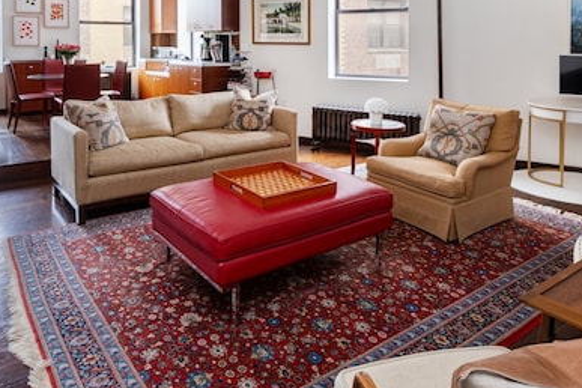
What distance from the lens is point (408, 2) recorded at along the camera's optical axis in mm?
5963

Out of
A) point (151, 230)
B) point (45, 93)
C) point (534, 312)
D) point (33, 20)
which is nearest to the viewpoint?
point (534, 312)

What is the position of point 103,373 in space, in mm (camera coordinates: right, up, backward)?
(-736, -696, -2097)

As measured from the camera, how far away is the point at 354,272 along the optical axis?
10.1ft

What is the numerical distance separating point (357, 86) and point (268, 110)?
1.83m

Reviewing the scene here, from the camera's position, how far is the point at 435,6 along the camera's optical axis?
18.8 ft

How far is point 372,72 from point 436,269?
3.79m

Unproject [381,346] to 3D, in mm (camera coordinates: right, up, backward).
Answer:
(379, -645, -2374)

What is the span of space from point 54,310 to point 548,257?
2.81 metres

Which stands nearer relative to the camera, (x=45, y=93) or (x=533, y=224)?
(x=533, y=224)

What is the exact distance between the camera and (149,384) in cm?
205

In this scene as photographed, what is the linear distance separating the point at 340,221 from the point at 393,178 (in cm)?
107

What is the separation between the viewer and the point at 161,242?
3.15 metres

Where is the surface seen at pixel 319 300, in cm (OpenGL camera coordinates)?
(14, -53, -276)

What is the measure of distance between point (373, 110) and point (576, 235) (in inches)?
69.3

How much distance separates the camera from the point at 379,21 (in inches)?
246

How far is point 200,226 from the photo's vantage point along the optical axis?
2.55m

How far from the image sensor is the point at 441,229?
11.6 ft

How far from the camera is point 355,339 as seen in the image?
7.95 feet

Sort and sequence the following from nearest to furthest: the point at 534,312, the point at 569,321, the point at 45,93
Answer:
the point at 569,321, the point at 534,312, the point at 45,93

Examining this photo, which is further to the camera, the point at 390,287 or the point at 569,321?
the point at 390,287

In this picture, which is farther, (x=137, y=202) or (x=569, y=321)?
(x=137, y=202)

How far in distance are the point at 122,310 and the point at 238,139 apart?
234 cm
